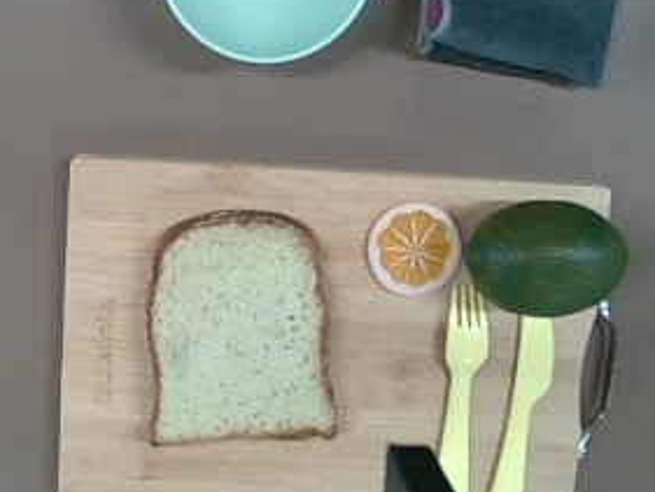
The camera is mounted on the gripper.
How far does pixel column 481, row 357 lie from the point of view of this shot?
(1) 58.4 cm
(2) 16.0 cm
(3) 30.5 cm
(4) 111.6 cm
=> (1) 58.4 cm
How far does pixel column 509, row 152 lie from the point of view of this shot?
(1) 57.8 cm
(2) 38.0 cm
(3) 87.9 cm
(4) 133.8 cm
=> (1) 57.8 cm
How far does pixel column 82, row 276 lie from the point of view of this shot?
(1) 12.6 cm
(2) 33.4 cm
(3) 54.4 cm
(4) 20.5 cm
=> (3) 54.4 cm
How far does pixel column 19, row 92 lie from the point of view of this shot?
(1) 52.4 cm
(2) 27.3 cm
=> (1) 52.4 cm
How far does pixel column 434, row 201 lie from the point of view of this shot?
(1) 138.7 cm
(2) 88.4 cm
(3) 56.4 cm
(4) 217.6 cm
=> (3) 56.4 cm
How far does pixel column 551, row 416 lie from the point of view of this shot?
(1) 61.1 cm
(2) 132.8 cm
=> (1) 61.1 cm
